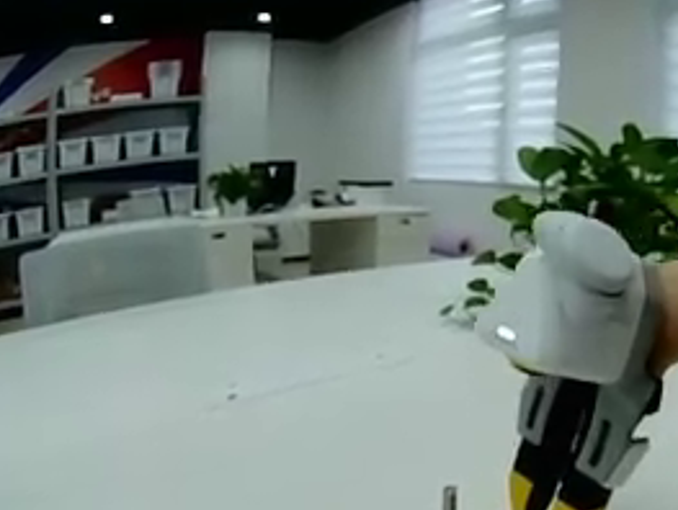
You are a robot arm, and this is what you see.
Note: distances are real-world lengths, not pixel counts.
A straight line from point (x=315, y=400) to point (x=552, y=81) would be 10.0 feet long.
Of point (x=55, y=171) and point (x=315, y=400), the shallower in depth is point (x=315, y=400).
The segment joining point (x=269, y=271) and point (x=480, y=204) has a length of 4.8 feet.
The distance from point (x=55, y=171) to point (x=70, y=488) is 14.6 feet.
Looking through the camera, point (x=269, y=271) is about 11.2 feet away.
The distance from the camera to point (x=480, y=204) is 11.9 feet.
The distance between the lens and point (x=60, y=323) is 3.5 feet.
